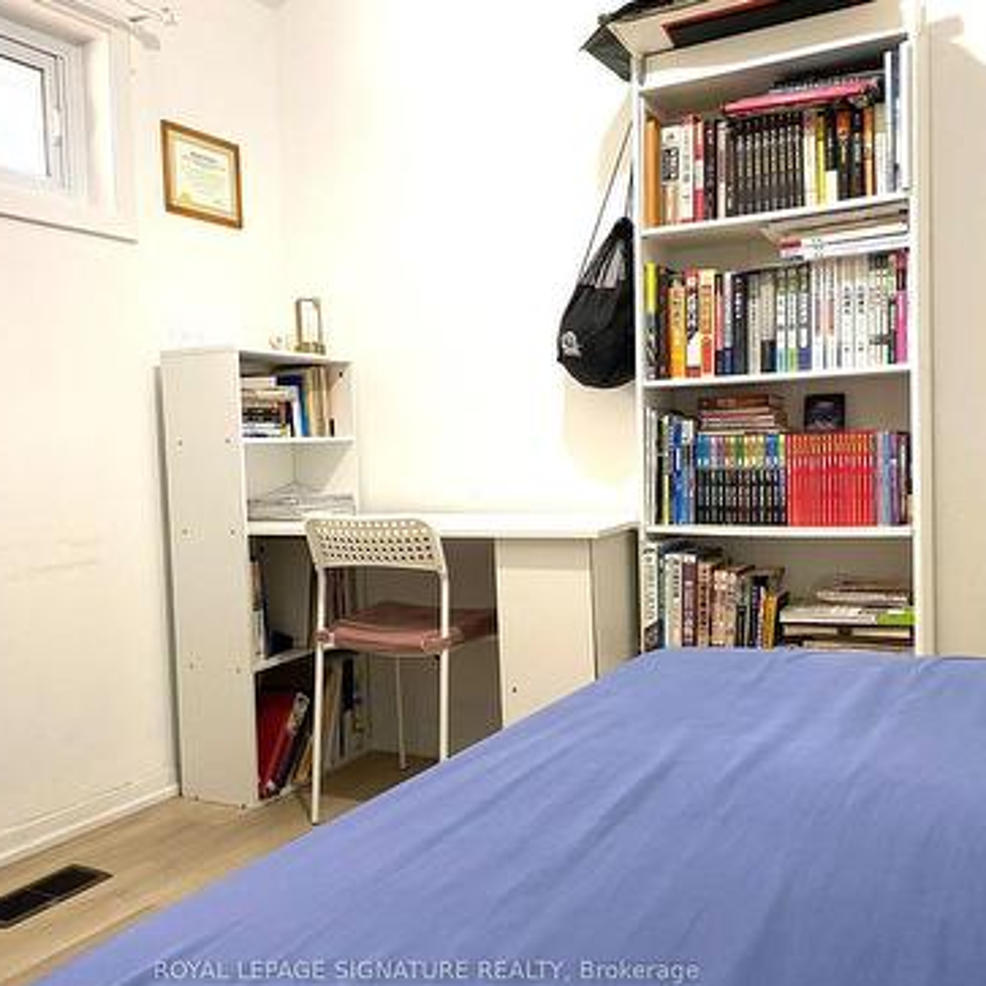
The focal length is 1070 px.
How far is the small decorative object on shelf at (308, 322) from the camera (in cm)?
358.6
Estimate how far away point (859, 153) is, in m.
2.506
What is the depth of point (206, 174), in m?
3.318
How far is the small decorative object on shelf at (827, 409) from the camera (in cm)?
275.8
